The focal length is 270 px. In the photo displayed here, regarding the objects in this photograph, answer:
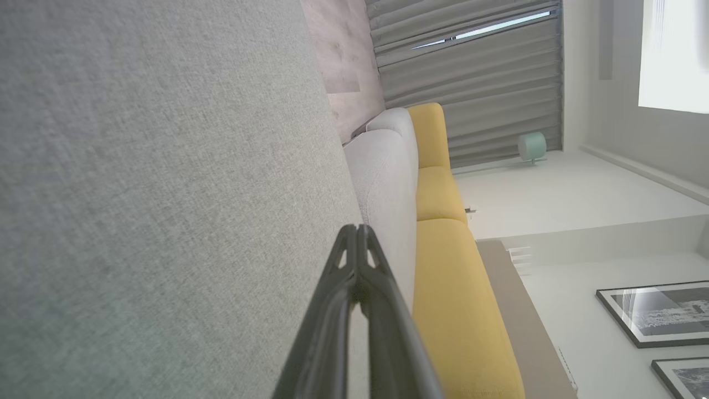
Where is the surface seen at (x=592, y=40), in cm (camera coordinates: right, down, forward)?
(256.5, -183.9, 274.8)

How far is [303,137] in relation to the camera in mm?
249

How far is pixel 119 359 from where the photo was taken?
95 mm

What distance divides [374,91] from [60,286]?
10.124 ft

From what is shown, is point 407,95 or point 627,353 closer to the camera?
point 627,353

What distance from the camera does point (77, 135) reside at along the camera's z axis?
9.0 centimetres

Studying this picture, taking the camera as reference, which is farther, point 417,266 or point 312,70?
point 417,266

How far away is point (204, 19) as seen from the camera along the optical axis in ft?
0.506

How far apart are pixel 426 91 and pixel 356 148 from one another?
2.685 m

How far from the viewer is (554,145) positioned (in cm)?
329.1

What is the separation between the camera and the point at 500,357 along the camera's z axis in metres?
0.826

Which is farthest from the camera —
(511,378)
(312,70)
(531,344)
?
(531,344)

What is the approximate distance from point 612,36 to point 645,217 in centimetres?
199.0

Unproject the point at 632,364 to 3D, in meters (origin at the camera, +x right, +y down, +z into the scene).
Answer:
(1.306, 0.721, 1.180)

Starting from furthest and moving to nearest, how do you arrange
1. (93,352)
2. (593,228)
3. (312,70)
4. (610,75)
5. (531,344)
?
1. (610,75)
2. (593,228)
3. (531,344)
4. (312,70)
5. (93,352)

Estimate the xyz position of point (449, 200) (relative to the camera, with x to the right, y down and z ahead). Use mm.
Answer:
(680, -75, 1927)

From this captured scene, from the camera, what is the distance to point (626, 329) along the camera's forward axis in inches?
52.40

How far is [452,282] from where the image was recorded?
116.5 cm

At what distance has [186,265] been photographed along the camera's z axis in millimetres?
123

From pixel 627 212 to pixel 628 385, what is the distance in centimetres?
126.7

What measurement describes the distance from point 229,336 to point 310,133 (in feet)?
0.638

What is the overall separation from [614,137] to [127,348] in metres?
3.932

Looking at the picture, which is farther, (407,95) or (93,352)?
(407,95)
